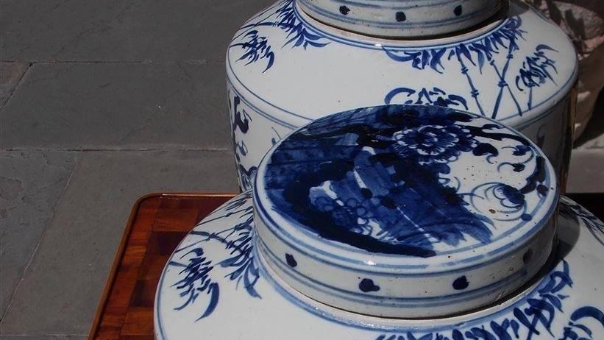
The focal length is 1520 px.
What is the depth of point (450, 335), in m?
0.80
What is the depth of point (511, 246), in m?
0.79
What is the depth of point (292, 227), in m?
0.80
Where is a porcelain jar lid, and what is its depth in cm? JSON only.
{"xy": [404, 211], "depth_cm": 81.0}
